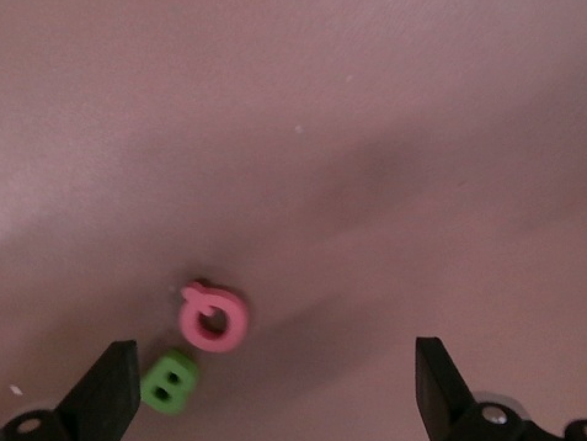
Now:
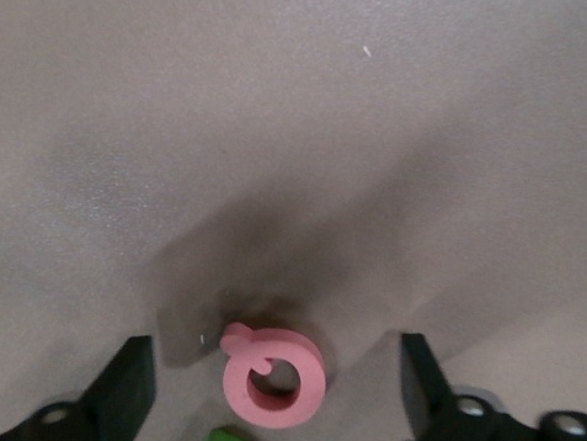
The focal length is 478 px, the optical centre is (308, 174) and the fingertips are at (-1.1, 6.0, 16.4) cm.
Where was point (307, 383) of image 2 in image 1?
[234, 325]
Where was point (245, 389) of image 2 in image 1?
[193, 324]
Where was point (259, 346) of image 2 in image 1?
[206, 297]
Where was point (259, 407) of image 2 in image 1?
[201, 336]
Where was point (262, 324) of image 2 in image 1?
[211, 283]
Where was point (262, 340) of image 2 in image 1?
[209, 294]
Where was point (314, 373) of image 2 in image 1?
[240, 319]
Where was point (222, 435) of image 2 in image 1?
[174, 352]
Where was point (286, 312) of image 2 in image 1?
[230, 275]
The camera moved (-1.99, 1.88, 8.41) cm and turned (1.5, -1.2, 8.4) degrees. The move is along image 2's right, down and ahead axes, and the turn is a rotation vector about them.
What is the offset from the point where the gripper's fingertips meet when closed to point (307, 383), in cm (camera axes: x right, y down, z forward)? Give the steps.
In image 1: (234, 325)
Lens distortion: small
With the camera's turn undone = (234, 325) rotated by (-1.5, 1.2, -8.4) degrees = (267, 347)
Disparity in x = 267 − 307 = -40 px
Pixels from centre = 267 − 308 = -41 px
Depth = (focal length × move right − pixels from centre × move ahead) / disparity = (478 × (-1.99) − (-41) × 8.41) / (-40) = (-951.22 − (-344.81)) / (-40) = -606.41 / (-40) = 15.2 cm
Right of the camera = (x − centre x) × depth / focal length = (307 − 308) × 15.2 / 478 = 0.0 cm
Down from the camera = (y − centre y) × depth / focal length = (383 − 174) × 15.2 / 478 = 6.6 cm
From the fingertips = (right, down, depth) − fingertips = (0.0, 6.6, 15.2) − (-1.1, 6.0, 16.4) = (1.1, 0.6, -1.2) cm
Is that point where the fingertips would close? yes
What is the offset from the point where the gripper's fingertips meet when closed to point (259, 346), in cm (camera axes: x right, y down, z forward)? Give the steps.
In image 1: (206, 297)
Lens distortion: small
With the camera's turn undone = (206, 297) rotated by (-1.5, 1.2, -8.4) degrees = (236, 323)
Disparity in x = 236 − 259 = -23 px
Pixels from centre = 236 − 308 = -72 px
Depth = (focal length × move right − pixels from centre × move ahead) / disparity = (478 × (-1.99) − (-72) × 8.41) / (-23) = (-951.22 − (-605.52)) / (-23) = -345.7 / (-23) = 15.0 cm
Right of the camera = (x − centre x) × depth / focal length = (259 − 308) × 15.0 / 478 = -1.5 cm
Down from the camera = (y − centre y) × depth / focal length = (346 − 174) × 15.0 / 478 = 5.4 cm
From the fingertips = (right, down, depth) − fingertips = (-1.5, 5.4, 15.0) − (-1.1, 6.0, 16.4) = (-0.4, -0.6, -1.4) cm
Is that point where the fingertips would close? yes
